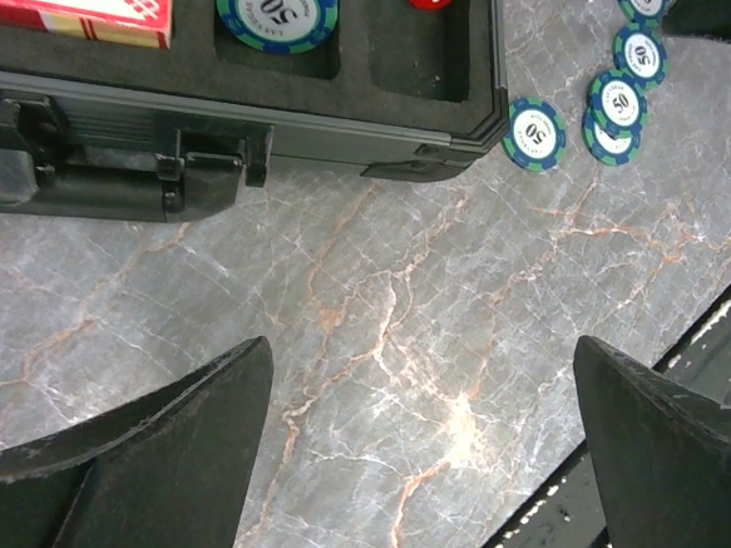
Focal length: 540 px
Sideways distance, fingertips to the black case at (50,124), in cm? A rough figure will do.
11 centimeters to the left or so.
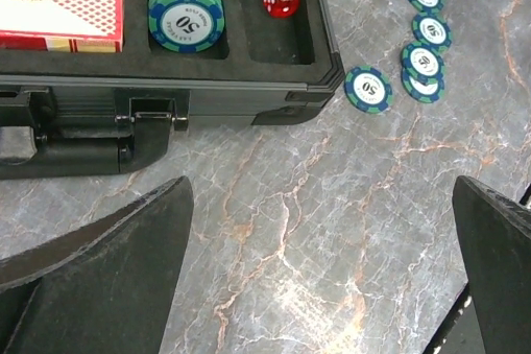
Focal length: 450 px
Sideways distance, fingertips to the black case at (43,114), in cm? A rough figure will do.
13 centimeters to the left or so.
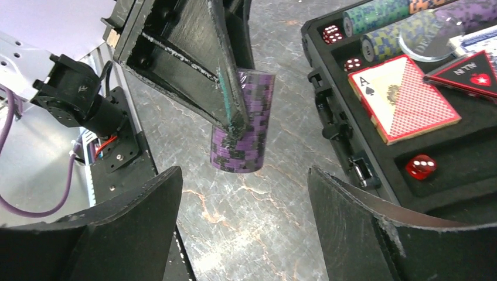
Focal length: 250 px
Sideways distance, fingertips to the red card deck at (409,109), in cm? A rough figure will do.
16 centimeters to the right or so.
